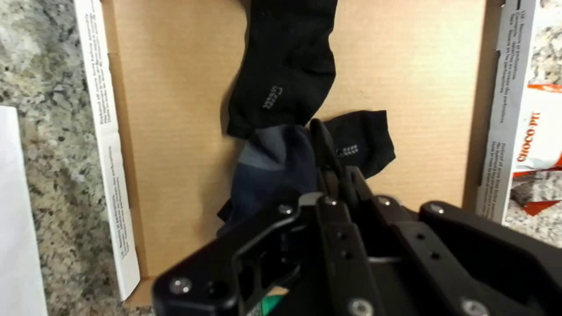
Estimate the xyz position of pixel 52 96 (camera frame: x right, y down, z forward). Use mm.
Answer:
(-215, -58, 300)

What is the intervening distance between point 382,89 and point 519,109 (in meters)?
0.132

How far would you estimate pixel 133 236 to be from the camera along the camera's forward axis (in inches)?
13.23

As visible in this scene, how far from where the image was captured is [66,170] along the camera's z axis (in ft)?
1.039

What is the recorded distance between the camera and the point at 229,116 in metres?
0.319

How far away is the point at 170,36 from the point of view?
0.980 ft

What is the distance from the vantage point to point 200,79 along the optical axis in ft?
1.019

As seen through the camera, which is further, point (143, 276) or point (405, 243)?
point (143, 276)

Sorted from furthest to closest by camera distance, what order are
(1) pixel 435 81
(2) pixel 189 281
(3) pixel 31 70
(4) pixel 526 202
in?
(4) pixel 526 202, (1) pixel 435 81, (3) pixel 31 70, (2) pixel 189 281

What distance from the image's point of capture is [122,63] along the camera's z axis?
29.9 centimetres

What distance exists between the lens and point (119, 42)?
0.967 feet

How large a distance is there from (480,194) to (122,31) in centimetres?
41.0

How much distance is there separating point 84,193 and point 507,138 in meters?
0.432

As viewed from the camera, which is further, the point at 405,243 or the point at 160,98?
the point at 160,98

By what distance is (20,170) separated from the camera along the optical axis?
303mm

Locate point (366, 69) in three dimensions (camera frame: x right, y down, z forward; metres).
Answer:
(0.085, -0.090, 0.326)

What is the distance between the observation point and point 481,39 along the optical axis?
0.333 m

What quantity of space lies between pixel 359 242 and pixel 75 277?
1.185 ft

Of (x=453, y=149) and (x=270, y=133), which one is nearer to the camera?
(x=270, y=133)

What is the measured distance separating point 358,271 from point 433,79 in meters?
0.311

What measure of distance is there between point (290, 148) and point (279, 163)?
0.058 ft

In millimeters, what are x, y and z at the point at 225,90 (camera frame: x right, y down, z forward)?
(-57, -67, 316)

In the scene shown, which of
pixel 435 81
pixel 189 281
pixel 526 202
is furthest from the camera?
pixel 526 202
